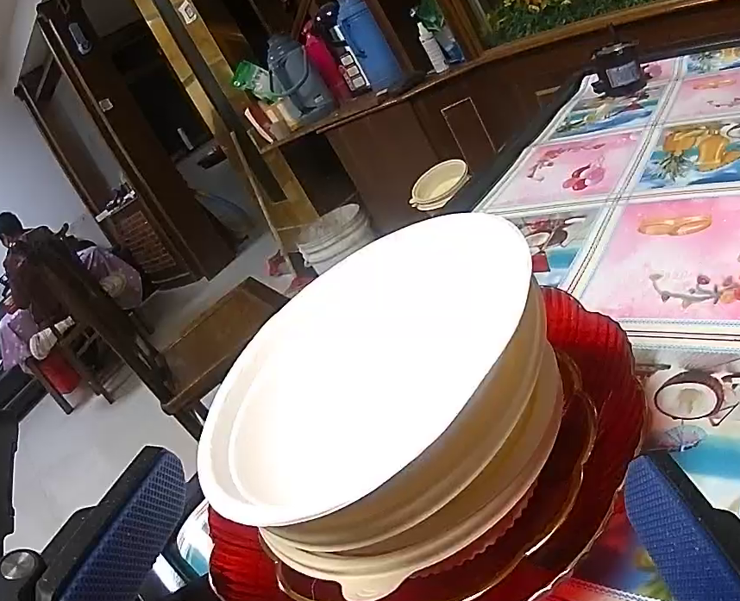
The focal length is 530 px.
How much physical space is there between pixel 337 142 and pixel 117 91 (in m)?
2.553

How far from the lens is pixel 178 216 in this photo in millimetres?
3757

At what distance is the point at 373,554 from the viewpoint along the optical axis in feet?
0.523

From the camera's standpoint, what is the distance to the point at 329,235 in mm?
2050

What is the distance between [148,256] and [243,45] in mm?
2564

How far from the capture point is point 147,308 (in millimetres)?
4032

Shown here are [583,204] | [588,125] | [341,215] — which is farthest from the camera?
[341,215]

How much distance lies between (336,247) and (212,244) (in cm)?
220.2

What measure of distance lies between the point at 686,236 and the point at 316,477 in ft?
0.881

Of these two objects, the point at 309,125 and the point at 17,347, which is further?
the point at 17,347

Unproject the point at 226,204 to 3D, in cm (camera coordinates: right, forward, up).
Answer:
(-119.0, 423.2, 78.4)

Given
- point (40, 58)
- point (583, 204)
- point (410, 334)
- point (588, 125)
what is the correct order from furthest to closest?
point (40, 58) → point (588, 125) → point (583, 204) → point (410, 334)

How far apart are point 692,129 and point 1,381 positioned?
4555 millimetres

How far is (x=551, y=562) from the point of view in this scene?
0.140 meters

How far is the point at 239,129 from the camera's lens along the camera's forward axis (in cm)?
226.0

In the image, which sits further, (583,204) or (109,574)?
(583,204)

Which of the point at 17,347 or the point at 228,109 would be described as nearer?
the point at 228,109

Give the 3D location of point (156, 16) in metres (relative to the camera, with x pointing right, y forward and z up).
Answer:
(-1.016, 2.082, 1.313)

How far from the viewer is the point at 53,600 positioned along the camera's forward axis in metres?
0.064

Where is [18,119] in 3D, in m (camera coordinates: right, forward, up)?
(-3.404, 4.069, 1.712)

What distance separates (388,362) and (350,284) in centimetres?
5.0

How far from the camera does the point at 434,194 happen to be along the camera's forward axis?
116.4 cm

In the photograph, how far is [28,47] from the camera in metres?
3.437
